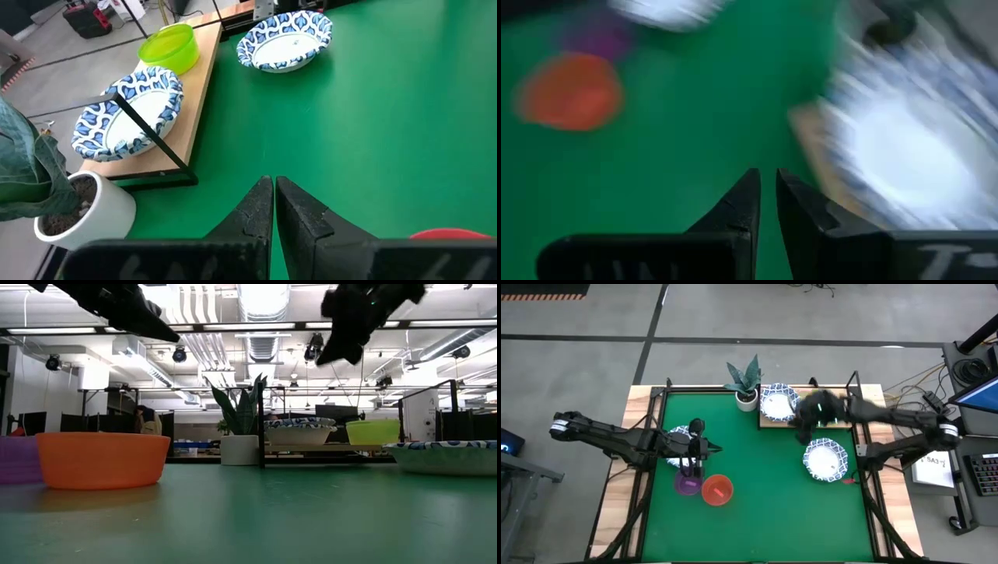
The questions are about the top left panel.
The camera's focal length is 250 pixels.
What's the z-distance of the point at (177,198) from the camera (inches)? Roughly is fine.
15 inches
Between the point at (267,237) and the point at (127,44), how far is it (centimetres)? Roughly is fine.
355 centimetres
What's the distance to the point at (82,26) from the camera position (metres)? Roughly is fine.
3.36 metres
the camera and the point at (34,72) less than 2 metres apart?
no
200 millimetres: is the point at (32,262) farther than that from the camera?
yes
